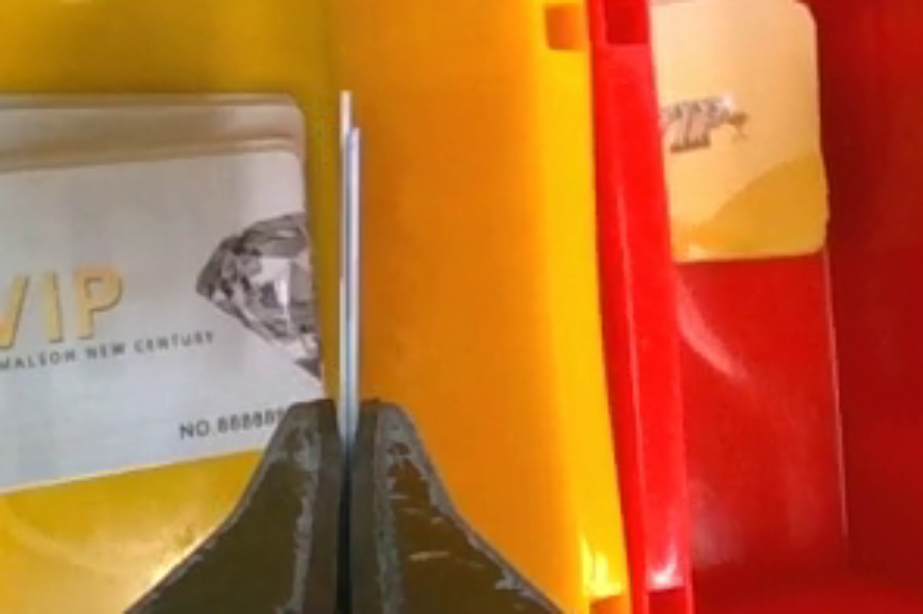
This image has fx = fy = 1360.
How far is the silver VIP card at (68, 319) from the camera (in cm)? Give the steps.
Actual span ~ 5.4 cm
Edge pixels: (55, 163), (82, 477)
Span in the image = sqrt((82 - 55)**2 + (477 - 163)**2) = 315 px
Distance = focal length * actual span / span in the image = 1360 * 5.4 / 315 = 23.3 cm
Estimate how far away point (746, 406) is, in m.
0.305
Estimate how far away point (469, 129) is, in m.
0.215
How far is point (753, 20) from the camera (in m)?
0.293
